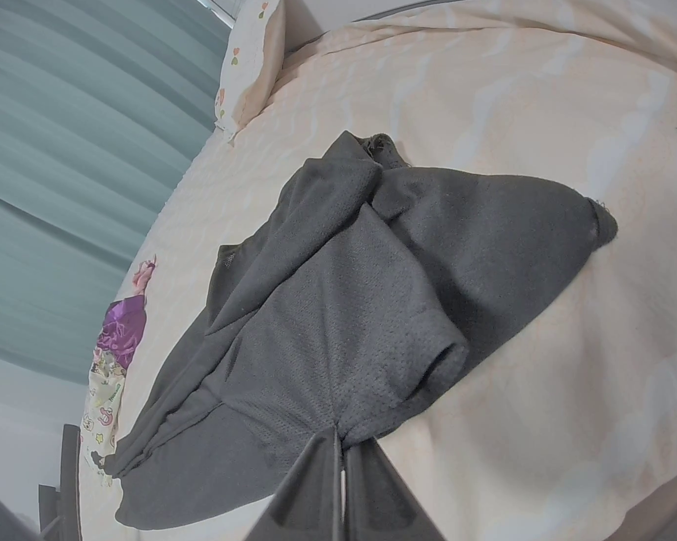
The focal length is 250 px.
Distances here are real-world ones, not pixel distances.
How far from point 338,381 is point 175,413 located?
0.22 metres

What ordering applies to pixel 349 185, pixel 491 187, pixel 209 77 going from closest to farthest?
pixel 491 187, pixel 349 185, pixel 209 77

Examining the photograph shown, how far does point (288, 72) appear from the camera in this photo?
0.59m

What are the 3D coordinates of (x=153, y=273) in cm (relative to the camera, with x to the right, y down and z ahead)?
(-48.4, -0.3, 57.5)

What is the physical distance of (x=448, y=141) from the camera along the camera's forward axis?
152 millimetres

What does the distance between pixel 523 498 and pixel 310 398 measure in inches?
3.96

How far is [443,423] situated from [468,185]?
109 mm

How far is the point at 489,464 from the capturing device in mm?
71

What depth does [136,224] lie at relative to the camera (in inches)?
53.92

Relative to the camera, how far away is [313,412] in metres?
0.11

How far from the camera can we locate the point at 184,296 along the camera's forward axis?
1.108ft

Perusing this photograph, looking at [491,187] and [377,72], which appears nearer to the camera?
[491,187]

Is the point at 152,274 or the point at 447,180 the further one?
the point at 152,274

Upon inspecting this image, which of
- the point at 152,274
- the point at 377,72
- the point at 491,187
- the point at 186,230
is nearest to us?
the point at 491,187

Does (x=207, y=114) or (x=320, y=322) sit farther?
(x=207, y=114)

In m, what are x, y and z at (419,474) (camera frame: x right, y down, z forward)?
(0.035, 0.084, 0.083)

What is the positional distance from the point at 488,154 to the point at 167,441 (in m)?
0.38

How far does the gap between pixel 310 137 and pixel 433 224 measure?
0.794ft

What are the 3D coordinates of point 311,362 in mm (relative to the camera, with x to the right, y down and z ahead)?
(-14, 45, 120)

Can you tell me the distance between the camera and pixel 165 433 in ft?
0.68

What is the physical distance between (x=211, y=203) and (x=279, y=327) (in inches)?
15.30

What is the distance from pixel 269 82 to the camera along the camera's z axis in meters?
0.54

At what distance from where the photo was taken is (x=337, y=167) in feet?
0.49
